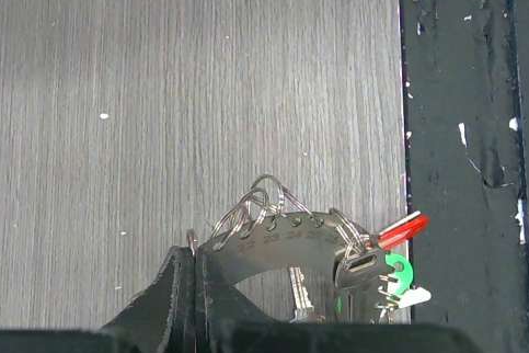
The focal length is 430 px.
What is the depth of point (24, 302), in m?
0.28
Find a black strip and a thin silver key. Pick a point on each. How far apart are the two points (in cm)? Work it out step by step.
Black strip: pixel (459, 70), depth ≈ 25.0 cm
Thin silver key: pixel (306, 314), depth ≈ 24.8 cm
Offset across the image ≈ 16.9 cm
Depth offset = 25.0 - 24.8 = 0.2 cm
Distance = sqrt(offset across the image^2 + depth offset^2) = sqrt(16.9^2 + 0.2^2) = 16.9 cm
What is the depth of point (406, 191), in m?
0.25
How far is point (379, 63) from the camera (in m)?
0.26
